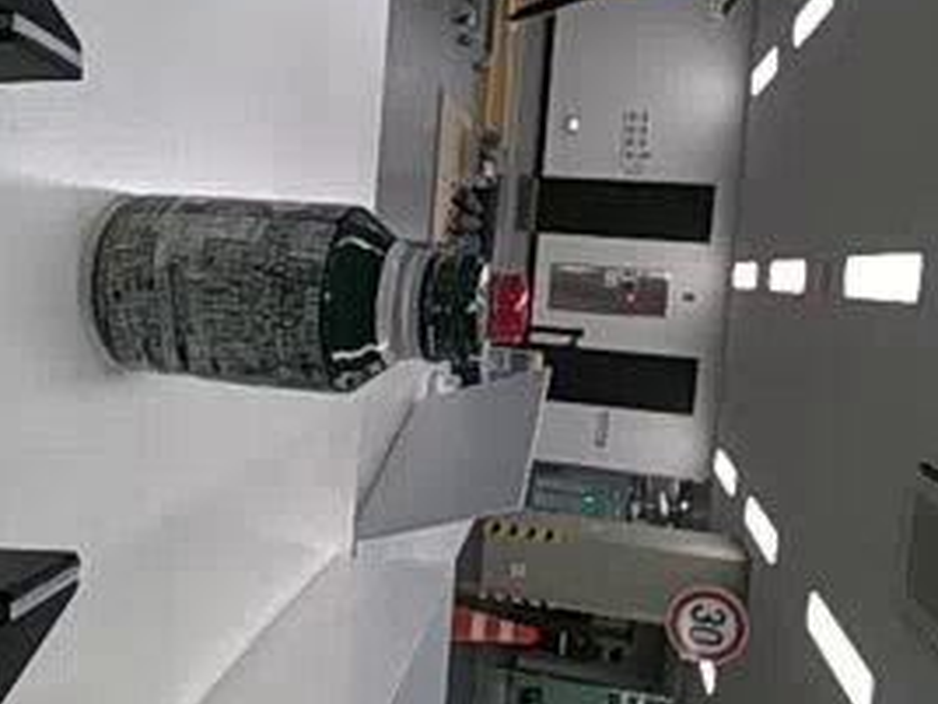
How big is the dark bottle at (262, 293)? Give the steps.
True size ≈ 13.4 cm
Opposite edges: (91, 284), (482, 306)
Apparent size = √((482 − 91)² + (306 − 284)²) = 392 px
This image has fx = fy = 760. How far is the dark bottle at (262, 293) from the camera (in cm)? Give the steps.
Distance from the camera = focal length × true size / apparent size = 760 × 13.4 / 392 = 26.0 cm
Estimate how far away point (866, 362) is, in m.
4.98
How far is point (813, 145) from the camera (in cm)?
683.3
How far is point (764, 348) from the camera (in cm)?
797.4
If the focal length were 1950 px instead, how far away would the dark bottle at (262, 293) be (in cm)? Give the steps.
Distance from the camera = focal length × true size / apparent size = 1950 × 13.4 / 392 = 66.7 cm
